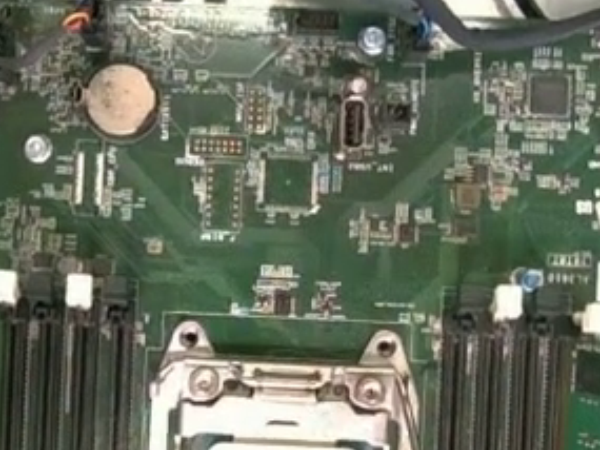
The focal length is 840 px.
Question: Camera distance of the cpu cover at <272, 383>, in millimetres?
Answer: 230 mm

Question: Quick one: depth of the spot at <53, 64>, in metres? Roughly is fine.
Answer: 0.24 m

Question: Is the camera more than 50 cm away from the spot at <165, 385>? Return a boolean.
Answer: False

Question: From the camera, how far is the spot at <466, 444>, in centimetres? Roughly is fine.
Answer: 24 cm

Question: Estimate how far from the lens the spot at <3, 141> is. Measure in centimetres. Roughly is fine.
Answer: 24 cm

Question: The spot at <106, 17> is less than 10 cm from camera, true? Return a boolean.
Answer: False

